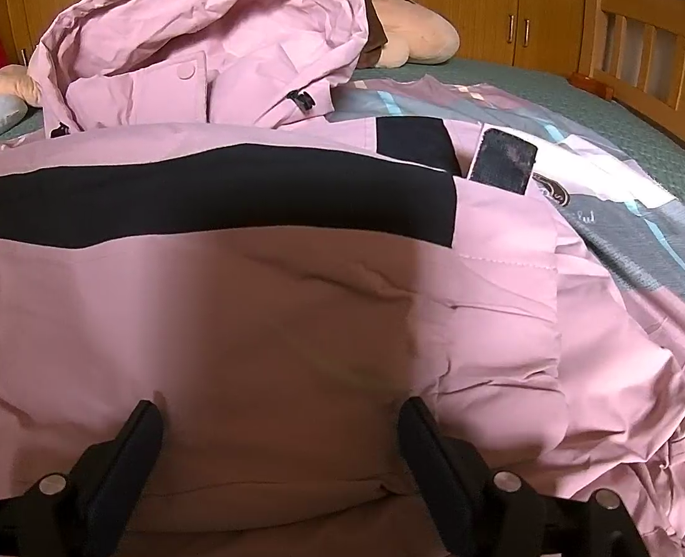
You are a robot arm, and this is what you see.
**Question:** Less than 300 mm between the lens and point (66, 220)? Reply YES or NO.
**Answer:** YES

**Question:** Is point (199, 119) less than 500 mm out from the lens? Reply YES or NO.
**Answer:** YES

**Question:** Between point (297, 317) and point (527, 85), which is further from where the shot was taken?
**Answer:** point (527, 85)

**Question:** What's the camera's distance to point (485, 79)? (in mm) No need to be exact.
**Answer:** ~768 mm

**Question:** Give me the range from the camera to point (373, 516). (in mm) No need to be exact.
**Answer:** ~94 mm

